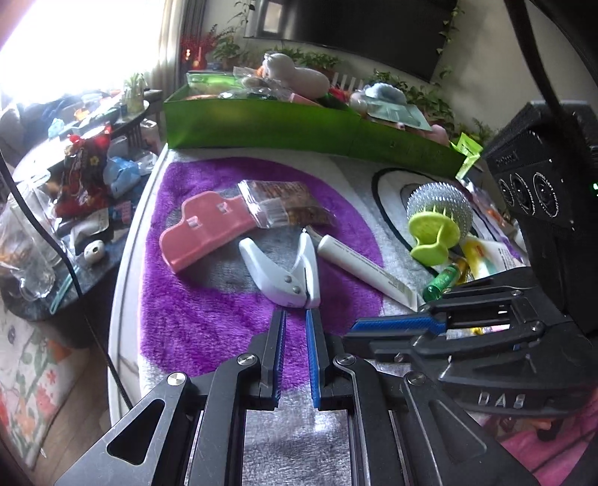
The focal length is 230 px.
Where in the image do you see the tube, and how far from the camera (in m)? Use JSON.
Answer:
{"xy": [364, 267], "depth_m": 0.174}

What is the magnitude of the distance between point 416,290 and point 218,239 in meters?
0.174

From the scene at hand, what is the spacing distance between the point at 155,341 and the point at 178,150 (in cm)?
24.8

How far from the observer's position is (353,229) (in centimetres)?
21.9

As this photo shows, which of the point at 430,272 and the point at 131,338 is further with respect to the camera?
the point at 430,272

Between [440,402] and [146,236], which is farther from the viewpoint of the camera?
[146,236]

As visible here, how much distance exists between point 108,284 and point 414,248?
0.483 metres

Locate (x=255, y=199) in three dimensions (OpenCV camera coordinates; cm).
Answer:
(-3.5, -4.6, 18.6)

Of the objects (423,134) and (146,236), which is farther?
(423,134)

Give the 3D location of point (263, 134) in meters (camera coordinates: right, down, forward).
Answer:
(-0.046, -0.162, 0.276)

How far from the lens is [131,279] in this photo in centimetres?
14.9

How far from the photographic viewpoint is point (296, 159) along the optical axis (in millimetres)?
286

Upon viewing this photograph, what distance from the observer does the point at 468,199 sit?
35.2 cm

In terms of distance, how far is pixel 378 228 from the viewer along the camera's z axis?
0.228 metres

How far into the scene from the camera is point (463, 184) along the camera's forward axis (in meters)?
0.644

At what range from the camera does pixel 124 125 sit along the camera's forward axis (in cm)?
55.7

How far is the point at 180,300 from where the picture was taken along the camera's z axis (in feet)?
0.450

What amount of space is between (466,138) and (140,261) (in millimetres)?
1019
